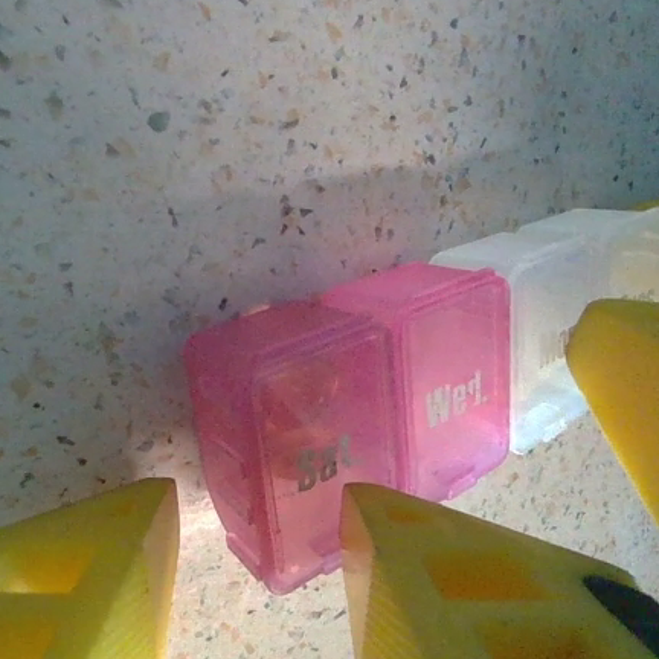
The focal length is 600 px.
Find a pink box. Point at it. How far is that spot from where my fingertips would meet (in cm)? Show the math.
Where the fingertips would meet: pixel (258, 511), depth: about 9.3 cm
Pink box: pixel (444, 316), depth: about 9.7 cm
Ahead = object depth - fingertip depth = 9.7 - 9.3 = 0.4 cm
Right of the fingertips: about 3.0 cm
Down from the fingertips: about -3.1 cm
Straight-line distance = sqrt(ahead^2 + right^2 + down^2) = sqrt(0.4^2 + 3.0^2 + (-3.1)^2) = 4.3 cm
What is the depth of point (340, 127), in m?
0.11
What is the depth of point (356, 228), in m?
0.11
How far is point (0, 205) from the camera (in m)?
0.08
